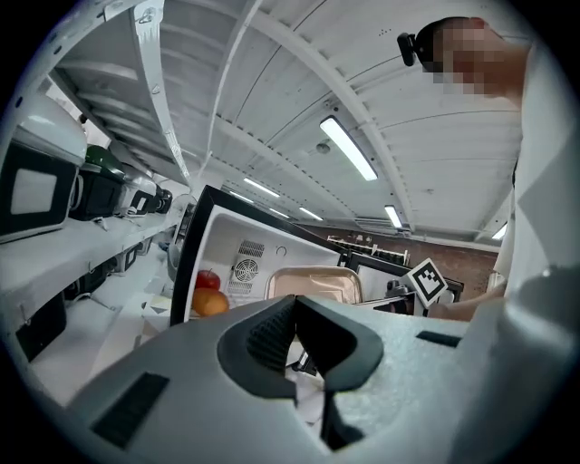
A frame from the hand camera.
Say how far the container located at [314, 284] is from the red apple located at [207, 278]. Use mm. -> Around 277 mm
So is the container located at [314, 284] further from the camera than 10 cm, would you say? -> Yes
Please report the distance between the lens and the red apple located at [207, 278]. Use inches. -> Around 12.2 in
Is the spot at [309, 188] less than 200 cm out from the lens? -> No
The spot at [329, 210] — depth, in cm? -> Around 472.6 cm
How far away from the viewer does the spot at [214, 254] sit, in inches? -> Around 14.6 in
